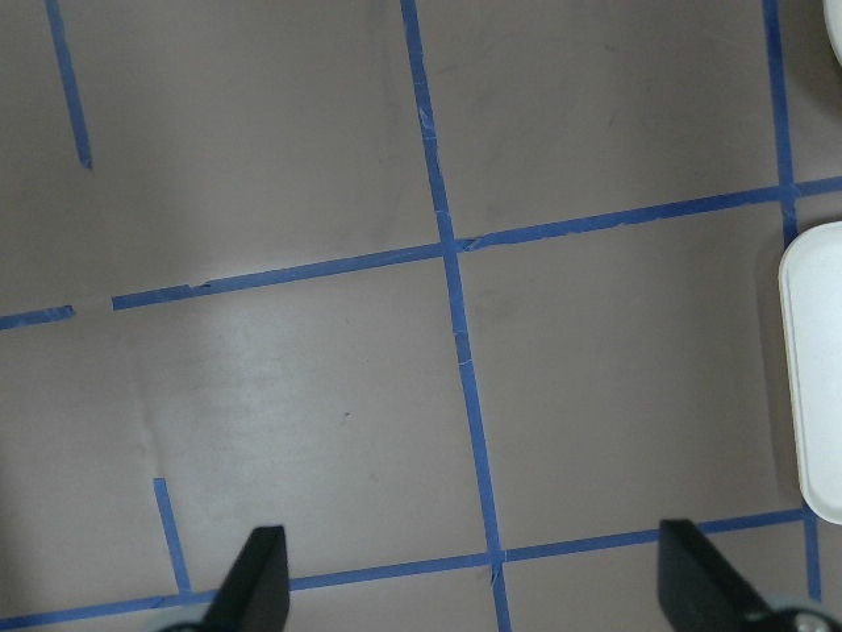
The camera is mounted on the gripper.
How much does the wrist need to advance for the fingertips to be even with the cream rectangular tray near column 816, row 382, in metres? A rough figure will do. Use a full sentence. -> The fingertips would come level with the cream rectangular tray near column 816, row 382 after a forward move of 0.28m.
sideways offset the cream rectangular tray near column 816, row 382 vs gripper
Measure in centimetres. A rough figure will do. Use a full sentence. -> Seen from the wrist camera, the cream rectangular tray near column 816, row 382 is offset from the fingertips by 27cm right.
